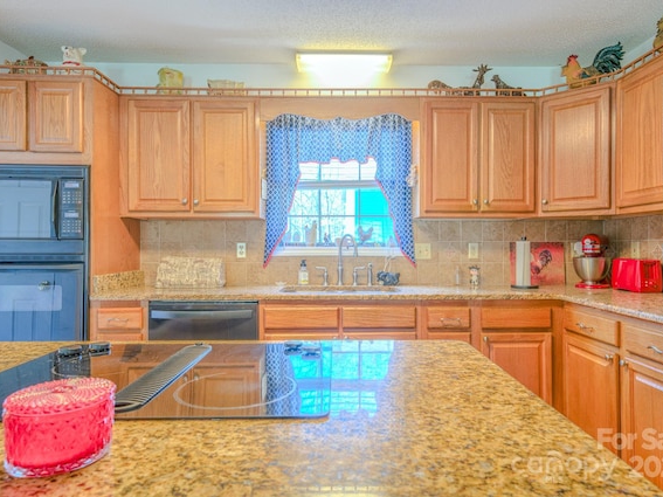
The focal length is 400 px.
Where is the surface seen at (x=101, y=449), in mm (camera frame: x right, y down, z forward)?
(-305, 266, 542)

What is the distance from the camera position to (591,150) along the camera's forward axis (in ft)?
8.15

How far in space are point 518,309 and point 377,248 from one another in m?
1.10

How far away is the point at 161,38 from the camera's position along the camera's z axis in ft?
8.92

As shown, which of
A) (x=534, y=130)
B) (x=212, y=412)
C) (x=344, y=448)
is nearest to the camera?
(x=344, y=448)

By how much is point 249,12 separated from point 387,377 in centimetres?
234

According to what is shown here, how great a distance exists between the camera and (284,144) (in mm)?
2956

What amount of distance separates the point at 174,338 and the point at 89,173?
1128 millimetres

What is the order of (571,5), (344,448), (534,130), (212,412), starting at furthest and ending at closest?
1. (534,130)
2. (571,5)
3. (212,412)
4. (344,448)

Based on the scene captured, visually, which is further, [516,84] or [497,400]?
[516,84]

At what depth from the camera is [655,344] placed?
1.68 metres

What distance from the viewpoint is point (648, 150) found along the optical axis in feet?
6.97

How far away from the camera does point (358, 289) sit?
2.91 meters

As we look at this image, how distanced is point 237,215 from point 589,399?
239 centimetres

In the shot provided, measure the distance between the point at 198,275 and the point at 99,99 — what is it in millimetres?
1291

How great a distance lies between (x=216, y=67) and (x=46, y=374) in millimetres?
2770

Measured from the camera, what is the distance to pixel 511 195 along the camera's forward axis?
2.71 metres

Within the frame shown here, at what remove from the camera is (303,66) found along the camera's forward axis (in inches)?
115

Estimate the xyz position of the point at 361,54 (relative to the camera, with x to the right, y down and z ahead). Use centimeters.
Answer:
(22, -136, 281)

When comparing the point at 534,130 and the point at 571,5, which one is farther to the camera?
the point at 534,130

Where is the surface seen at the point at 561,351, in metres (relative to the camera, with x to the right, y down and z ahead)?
(1.40, 0.62, 2.39)

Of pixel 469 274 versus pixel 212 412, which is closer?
pixel 212 412

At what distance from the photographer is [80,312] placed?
244cm
